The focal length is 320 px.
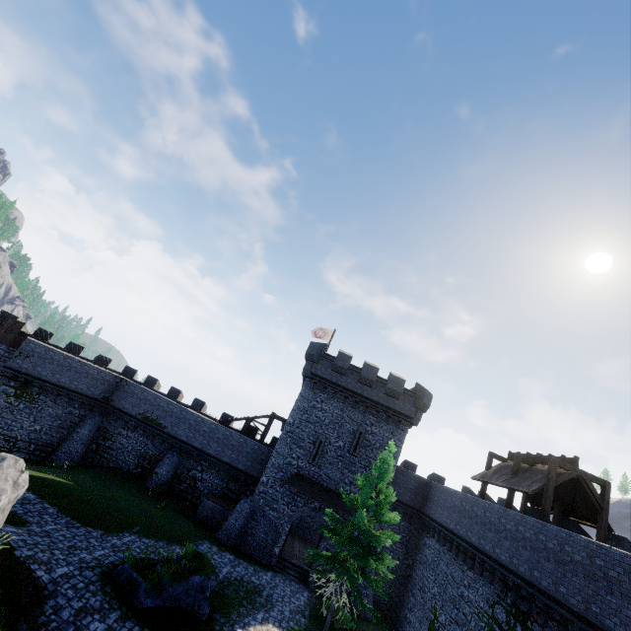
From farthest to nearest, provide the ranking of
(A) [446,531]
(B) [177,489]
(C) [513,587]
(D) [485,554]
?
(B) [177,489]
(A) [446,531]
(D) [485,554]
(C) [513,587]

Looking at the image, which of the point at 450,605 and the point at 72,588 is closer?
the point at 72,588

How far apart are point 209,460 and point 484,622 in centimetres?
2238

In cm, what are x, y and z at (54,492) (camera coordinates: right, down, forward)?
(-1559, 1058, 1886)

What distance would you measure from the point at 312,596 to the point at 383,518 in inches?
395

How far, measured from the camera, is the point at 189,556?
49.2ft

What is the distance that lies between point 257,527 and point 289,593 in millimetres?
4864

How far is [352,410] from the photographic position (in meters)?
27.7

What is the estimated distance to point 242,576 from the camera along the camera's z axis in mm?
19781

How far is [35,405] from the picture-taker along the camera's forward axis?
27.1 meters

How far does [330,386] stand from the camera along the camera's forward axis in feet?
92.8

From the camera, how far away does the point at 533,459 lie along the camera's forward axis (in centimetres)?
2012

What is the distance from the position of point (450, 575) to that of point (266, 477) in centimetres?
1422

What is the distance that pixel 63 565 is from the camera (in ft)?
42.2

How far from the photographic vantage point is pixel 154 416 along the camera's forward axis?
29.8 m

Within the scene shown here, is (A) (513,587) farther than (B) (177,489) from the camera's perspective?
No

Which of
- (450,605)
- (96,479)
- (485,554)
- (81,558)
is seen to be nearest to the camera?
(81,558)

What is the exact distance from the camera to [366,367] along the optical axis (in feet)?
92.0

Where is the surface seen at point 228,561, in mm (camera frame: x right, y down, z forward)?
(-5704, 16081, 20625)

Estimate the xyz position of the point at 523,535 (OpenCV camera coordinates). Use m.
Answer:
(10.28, 10.91, 15.62)

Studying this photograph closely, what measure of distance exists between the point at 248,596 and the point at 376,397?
52.4ft

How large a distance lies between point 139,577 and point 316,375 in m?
17.5

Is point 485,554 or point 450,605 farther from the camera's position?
point 450,605
